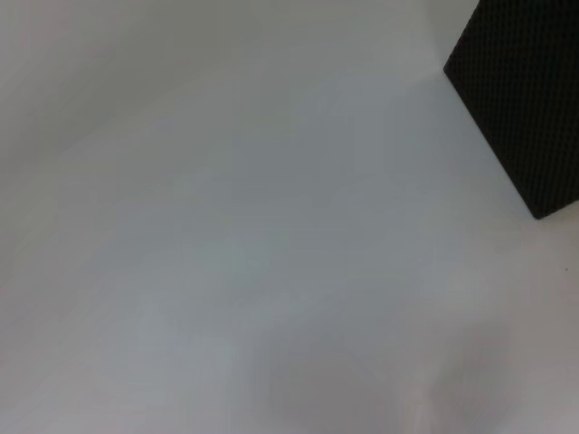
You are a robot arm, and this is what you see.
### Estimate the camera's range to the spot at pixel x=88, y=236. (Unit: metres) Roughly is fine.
0.20 meters

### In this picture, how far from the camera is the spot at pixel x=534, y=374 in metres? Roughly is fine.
0.19 meters

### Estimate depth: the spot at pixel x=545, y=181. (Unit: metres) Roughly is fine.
0.19 meters

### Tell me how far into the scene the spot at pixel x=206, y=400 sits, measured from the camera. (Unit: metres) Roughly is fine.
0.19 meters

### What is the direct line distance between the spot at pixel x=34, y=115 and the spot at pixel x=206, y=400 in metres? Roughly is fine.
0.13 meters

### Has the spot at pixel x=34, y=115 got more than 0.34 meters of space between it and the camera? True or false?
false

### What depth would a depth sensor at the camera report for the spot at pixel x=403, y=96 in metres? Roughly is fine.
0.22 meters

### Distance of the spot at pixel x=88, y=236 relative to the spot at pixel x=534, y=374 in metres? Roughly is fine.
0.17 meters

